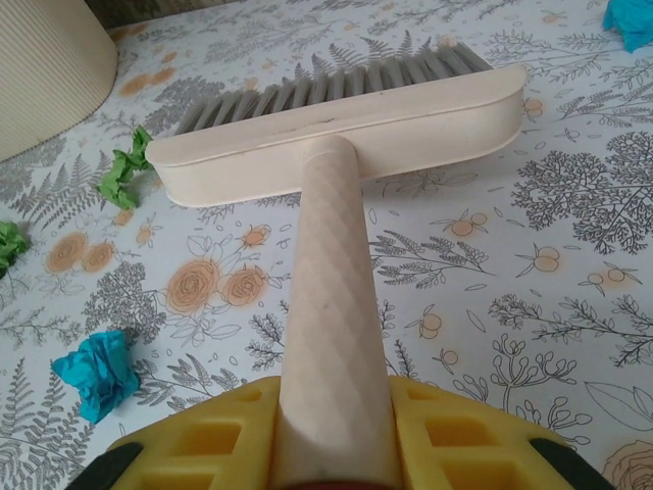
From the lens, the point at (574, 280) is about 19.5 cm away.
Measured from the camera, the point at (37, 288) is 32.4 cm away.
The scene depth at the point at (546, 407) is 17.0 cm.
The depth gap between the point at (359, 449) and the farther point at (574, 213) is 14.6 cm.
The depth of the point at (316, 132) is 14.9 cm.
